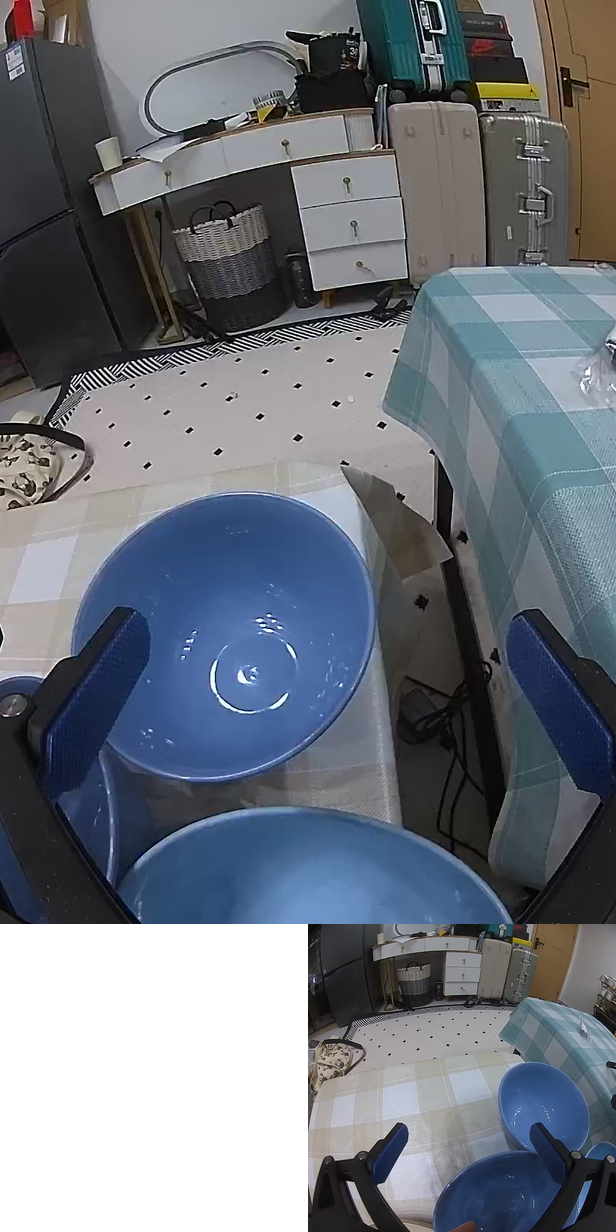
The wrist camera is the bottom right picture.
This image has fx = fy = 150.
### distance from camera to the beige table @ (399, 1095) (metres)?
0.277 m from the camera.

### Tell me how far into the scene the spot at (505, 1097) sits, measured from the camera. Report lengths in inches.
About 8.3 in.

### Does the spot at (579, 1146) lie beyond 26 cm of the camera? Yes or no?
no

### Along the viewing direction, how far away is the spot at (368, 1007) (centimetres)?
It's about 110.3 cm away.

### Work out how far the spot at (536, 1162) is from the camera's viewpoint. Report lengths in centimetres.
13.3 cm.

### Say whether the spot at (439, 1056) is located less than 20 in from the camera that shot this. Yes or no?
no

